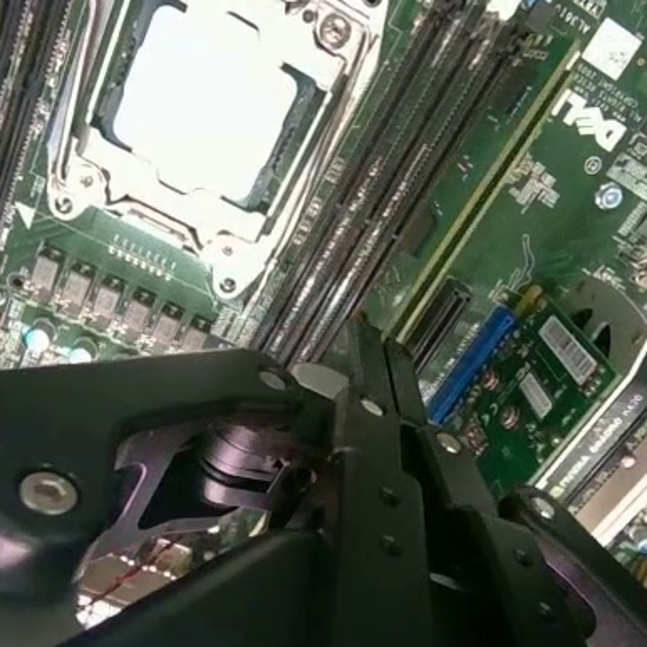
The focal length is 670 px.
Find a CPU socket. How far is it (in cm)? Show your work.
Location: (215, 108)
Edges: (91, 45), (330, 164)
Apparent span = √((330 - 91)² + (164 - 45)²) = 267 px
Real span ≈ 7.4 cm
Depth = focal length × real span / apparent span = 670 × 7.4 / 267 = 18.6 cm
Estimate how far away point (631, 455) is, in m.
0.244
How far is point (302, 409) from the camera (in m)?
0.123
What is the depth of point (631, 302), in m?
0.171
